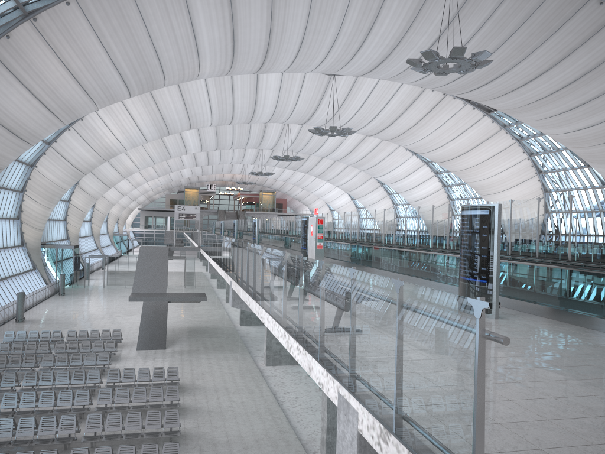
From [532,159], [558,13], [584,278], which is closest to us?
[584,278]

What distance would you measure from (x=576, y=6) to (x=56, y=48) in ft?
87.4

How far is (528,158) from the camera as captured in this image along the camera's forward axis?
2000 inches

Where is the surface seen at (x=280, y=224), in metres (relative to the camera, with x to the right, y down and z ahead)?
(-1.68, -0.16, 39.71)

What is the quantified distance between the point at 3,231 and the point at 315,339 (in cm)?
4116

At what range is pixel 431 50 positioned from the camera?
23.2 metres

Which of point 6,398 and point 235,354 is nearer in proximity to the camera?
point 6,398

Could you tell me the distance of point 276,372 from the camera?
2340cm

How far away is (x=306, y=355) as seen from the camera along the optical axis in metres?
6.00

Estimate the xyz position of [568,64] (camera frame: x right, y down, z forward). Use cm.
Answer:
(1607, -981, 3170)

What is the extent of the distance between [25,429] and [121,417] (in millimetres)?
2512

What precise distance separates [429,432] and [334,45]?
29867 mm

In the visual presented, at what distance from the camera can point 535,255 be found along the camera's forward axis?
1154 centimetres

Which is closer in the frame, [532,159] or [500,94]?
[500,94]

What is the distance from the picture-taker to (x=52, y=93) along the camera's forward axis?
2656cm

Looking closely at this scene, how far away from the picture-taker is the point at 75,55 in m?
25.3

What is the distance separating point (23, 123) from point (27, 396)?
15.8 meters

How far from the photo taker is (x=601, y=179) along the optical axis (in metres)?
45.5

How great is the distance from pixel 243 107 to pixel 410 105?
15.1 m

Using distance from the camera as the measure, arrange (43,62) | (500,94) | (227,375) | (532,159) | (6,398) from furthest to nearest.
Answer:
(532,159) > (500,94) > (43,62) > (227,375) > (6,398)

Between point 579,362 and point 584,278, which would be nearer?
point 579,362

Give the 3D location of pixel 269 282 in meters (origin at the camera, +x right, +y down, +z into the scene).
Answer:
(-0.53, 0.89, 8.40)

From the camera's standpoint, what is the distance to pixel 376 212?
20835 mm
